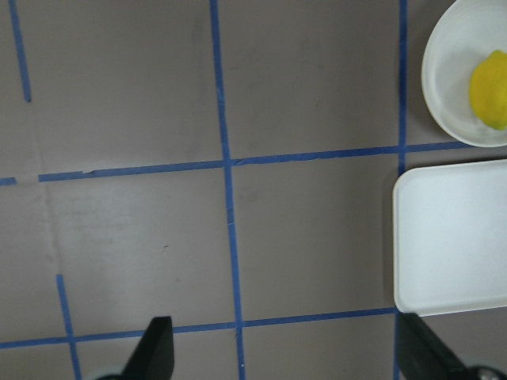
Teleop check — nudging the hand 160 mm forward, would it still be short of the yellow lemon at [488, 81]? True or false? True.
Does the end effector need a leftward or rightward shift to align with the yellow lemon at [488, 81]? Right.
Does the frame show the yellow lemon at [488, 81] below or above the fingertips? Above.
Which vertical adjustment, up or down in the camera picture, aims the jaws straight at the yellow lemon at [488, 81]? Up.
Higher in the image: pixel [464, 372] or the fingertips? The fingertips.
